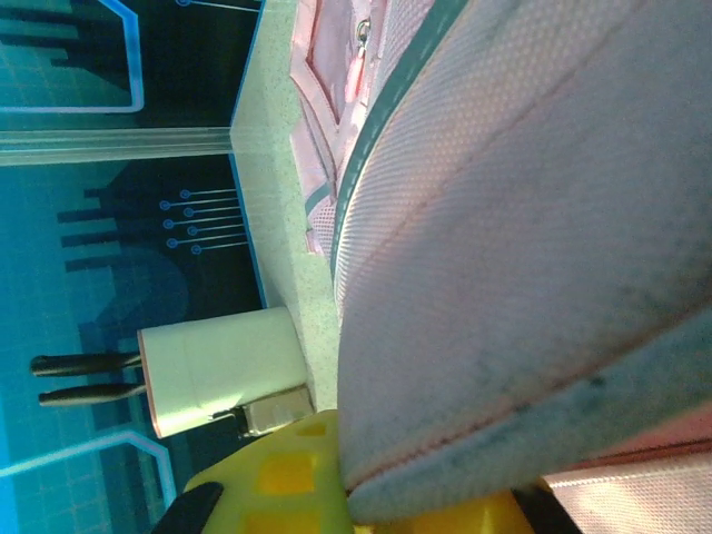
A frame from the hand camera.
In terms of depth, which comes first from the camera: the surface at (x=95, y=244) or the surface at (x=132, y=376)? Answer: surface at (x=132, y=376)
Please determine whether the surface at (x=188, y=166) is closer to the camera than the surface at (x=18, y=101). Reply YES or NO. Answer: NO.
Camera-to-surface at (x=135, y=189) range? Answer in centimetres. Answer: 78.2
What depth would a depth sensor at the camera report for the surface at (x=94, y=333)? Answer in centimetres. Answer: 71.4
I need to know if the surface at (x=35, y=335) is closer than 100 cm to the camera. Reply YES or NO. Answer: YES.
